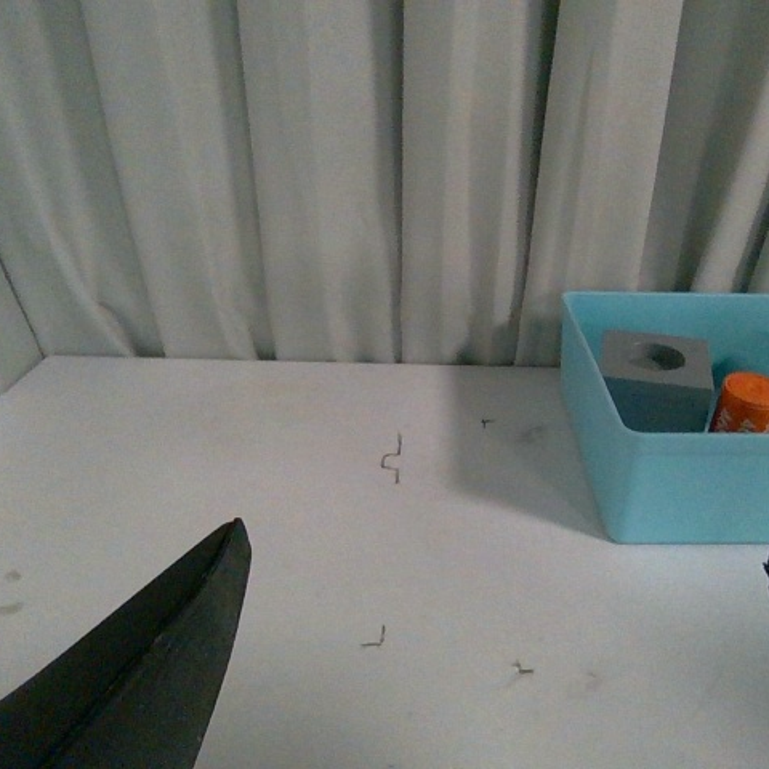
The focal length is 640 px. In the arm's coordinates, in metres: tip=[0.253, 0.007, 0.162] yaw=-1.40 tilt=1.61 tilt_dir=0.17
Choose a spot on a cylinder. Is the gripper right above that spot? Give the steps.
Cylinder: at (748, 401)
Where the gripper would land: below the image
Error right in the image ≈ 0.235 m
Error up in the image ≈ 0.348 m
Image right, in the arm's axes = (cos(yaw), sin(yaw)) = (cos(-1.40), sin(-1.40)) = (0.170, -0.985)
Image up, in the arm's axes = (-sin(yaw), cos(yaw)) = (0.985, 0.170)
Move = error right * image right + error up * image up = 0.235 * (0.170, -0.985) + 0.348 * (0.985, 0.170) = (0.383, -0.172) m
Goal = tip + move = (0.253, 0.007) + (0.383, -0.172) = (0.636, -0.165) m
Length of the move = sqrt(0.383^2 + (-0.172)^2) = 0.420 m
Lined up (within 0.02 m)? 0.420 >= 0.02, so no
